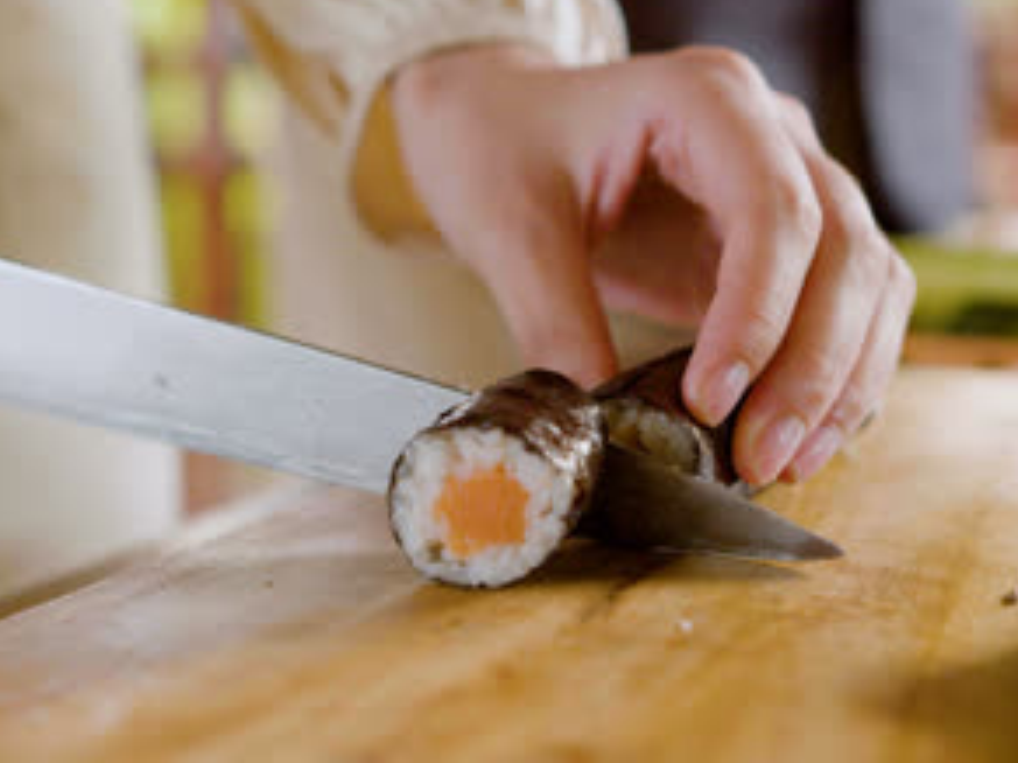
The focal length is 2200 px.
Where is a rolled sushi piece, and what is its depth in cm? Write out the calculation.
Position in the image: (498, 481)
Opposite edges: (414, 565), (585, 393)
Apparent size = sqrt((585 - 414)^2 + (565 - 393)^2) = 243 px
Physical size ≈ 4.2 cm
Depth = focal length * physical size / apparent size = 2200 * 4.2 / 243 = 38.0 cm
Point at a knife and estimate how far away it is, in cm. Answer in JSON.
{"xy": [183, 379], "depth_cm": 42.1}
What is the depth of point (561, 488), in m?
0.381
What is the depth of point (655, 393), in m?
0.413
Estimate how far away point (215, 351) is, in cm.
41.7
